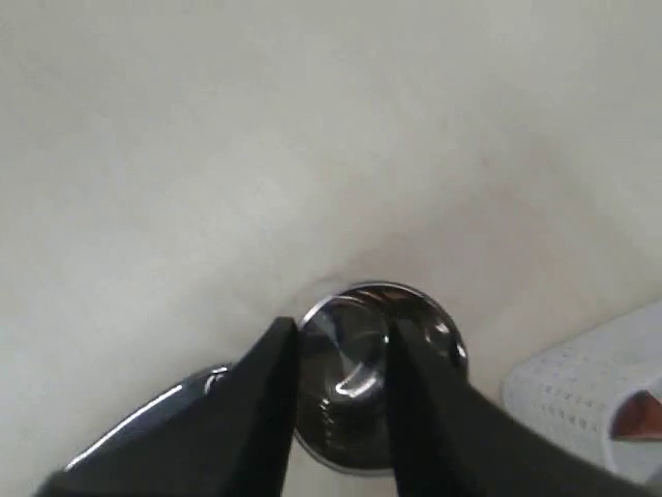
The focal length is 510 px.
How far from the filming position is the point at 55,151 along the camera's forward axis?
0.237 metres

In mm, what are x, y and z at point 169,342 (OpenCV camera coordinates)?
(-75, 53, 238)

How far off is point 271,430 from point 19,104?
0.734ft

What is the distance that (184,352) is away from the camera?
23.9 cm

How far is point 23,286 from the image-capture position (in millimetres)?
230

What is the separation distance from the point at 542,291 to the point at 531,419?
6.9 cm

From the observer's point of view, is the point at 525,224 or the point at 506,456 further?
the point at 525,224

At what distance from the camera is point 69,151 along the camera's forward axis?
238 millimetres

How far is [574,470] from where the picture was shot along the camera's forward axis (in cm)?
6.1

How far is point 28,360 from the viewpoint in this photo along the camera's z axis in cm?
22.8

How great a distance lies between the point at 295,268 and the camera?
25.1 cm

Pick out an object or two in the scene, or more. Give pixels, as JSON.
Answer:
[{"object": "cup", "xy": [352, 388]}]

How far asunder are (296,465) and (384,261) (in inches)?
4.19

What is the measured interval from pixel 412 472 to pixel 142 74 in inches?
8.72

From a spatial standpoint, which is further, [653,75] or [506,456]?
[653,75]

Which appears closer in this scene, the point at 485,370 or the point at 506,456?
the point at 506,456

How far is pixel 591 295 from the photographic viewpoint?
0.277m

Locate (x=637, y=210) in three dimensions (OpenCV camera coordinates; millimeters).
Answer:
(171, -10, 286)
